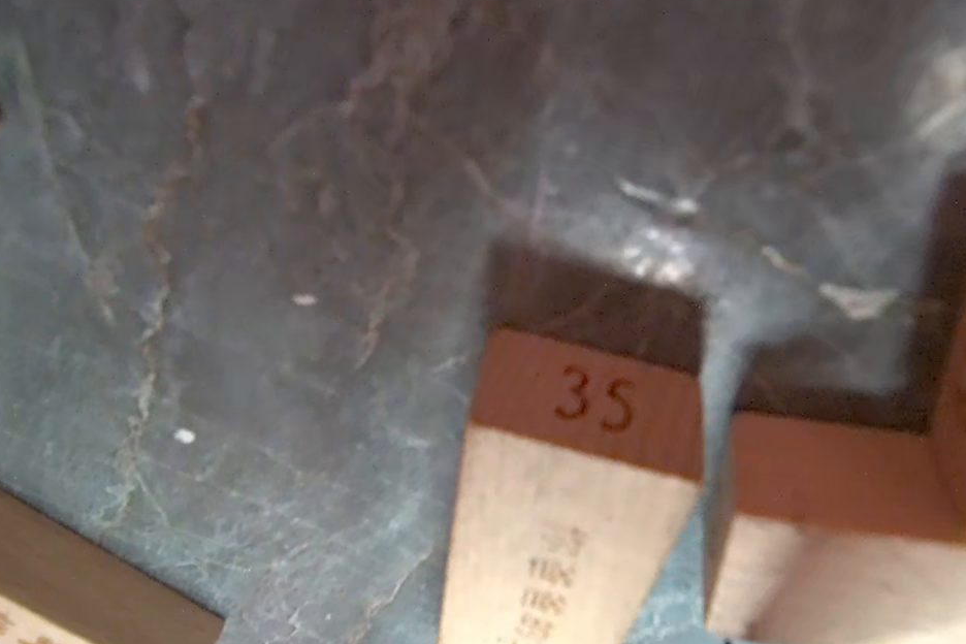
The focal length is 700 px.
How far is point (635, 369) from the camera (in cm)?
8.1
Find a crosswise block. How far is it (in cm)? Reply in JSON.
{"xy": [585, 445], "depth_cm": 7.3}
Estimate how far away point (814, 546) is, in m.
0.07
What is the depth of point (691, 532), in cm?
10.3
